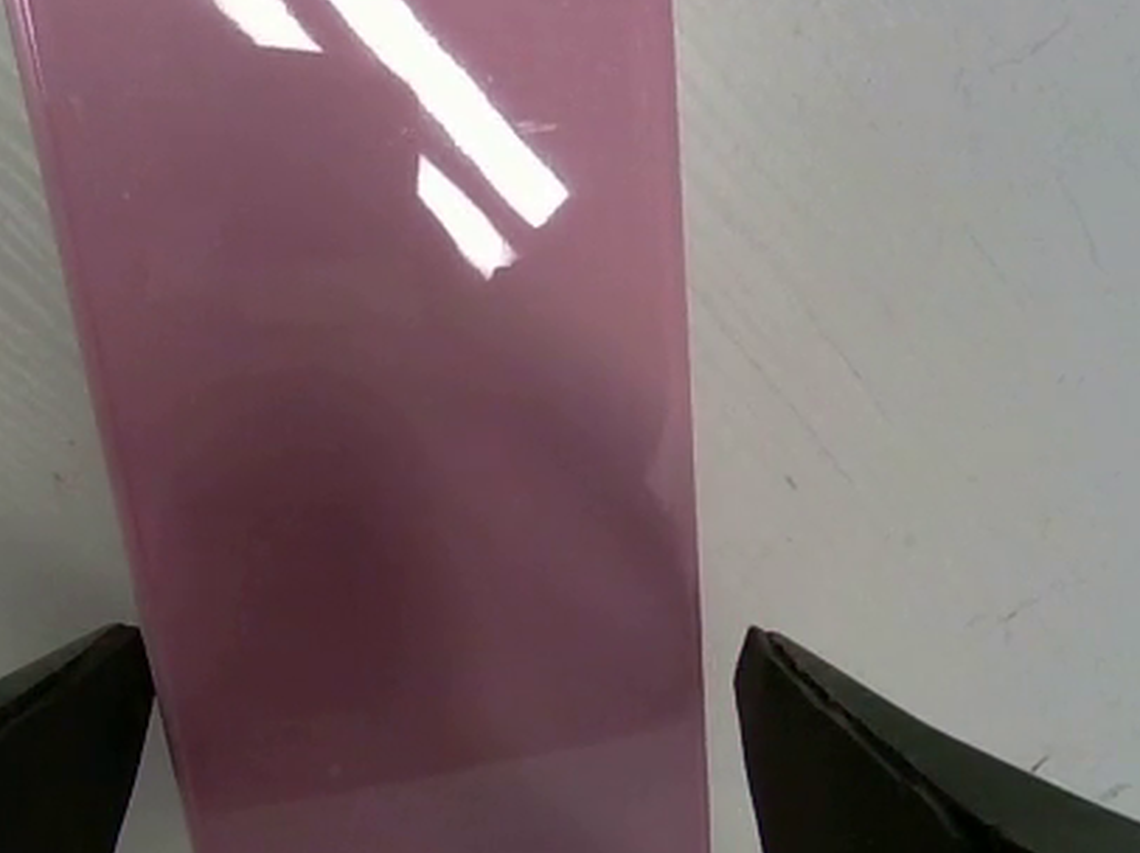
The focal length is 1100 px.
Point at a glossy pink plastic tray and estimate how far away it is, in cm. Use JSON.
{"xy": [355, 82], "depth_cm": 11.7}
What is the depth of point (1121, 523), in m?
0.23
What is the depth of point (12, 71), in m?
0.18
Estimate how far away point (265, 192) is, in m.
0.12
